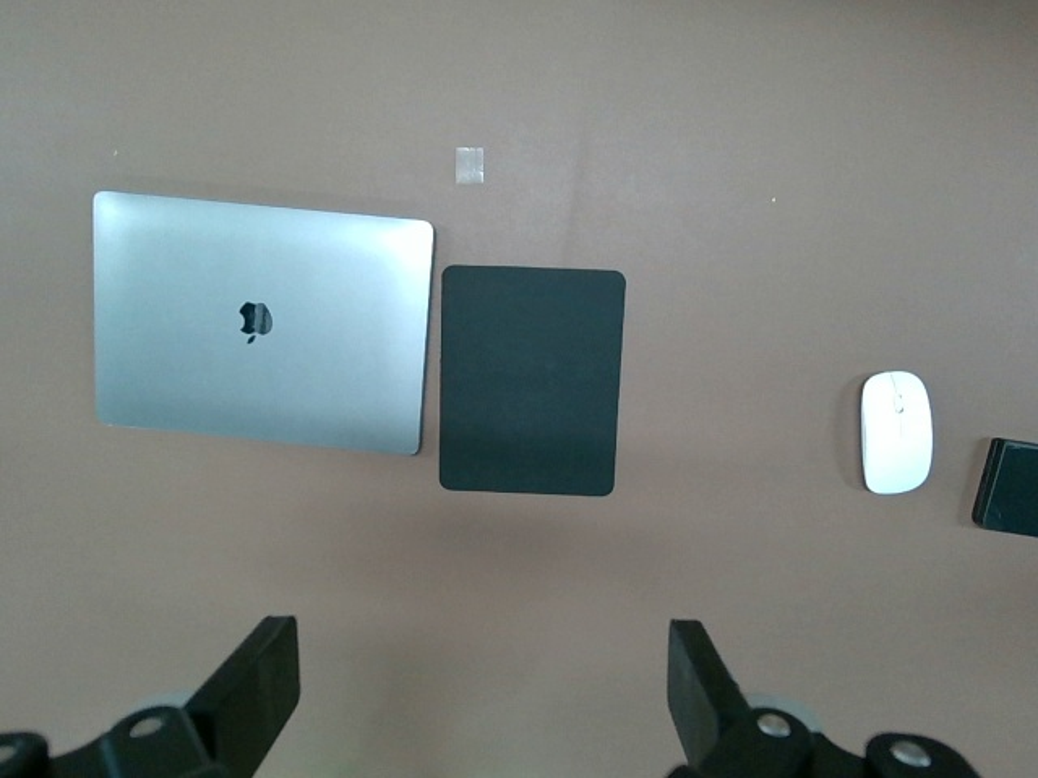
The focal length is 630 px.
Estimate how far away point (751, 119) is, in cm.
53.2
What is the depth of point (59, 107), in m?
0.55
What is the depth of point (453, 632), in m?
0.61
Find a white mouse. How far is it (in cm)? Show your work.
Pixel: (896, 401)
Edges: (896, 371), (896, 493)
Size in the image = 493 − 371 = 122 px
Real size ≈ 11.0 cm
Depth = focal length × real size / size in the image = 630 × 11.0 / 122 = 56.8 cm
